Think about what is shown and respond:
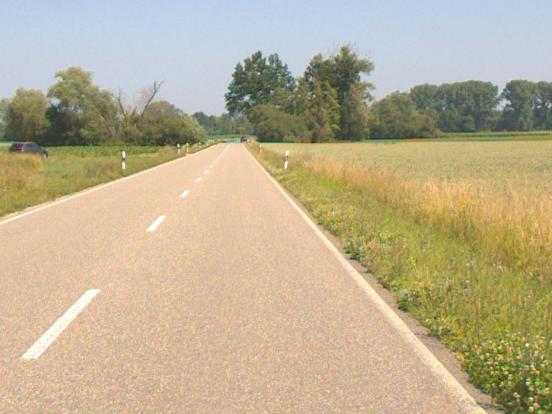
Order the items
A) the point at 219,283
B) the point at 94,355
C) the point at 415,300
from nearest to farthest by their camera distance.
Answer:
the point at 94,355 < the point at 415,300 < the point at 219,283

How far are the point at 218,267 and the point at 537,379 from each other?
26.4 feet

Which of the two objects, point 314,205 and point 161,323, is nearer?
point 161,323

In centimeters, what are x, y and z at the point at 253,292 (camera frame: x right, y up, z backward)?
(-22, -82, -1235)

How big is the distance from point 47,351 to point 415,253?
7161mm

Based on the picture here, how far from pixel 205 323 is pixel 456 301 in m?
2.14

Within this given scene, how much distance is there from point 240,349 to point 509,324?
1.94 m

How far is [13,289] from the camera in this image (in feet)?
41.1

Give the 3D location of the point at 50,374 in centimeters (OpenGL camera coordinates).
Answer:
(-147, -104, -808)

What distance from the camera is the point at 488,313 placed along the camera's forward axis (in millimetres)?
9754

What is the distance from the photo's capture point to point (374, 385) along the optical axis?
7779 mm

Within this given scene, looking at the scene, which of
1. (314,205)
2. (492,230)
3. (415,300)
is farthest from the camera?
(314,205)

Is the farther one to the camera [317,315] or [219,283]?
[219,283]

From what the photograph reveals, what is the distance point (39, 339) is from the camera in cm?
941

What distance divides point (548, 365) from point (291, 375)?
1.79m

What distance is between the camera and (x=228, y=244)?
58.6 feet

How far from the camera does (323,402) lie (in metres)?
7.32

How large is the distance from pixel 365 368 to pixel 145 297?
402 cm

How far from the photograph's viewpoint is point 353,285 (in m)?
13.1

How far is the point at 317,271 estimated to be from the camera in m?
14.3

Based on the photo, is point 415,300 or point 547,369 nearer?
point 547,369

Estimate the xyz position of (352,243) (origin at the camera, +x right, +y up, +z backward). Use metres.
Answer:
(1.05, -0.47, -16.89)

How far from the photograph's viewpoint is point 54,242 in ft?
59.6
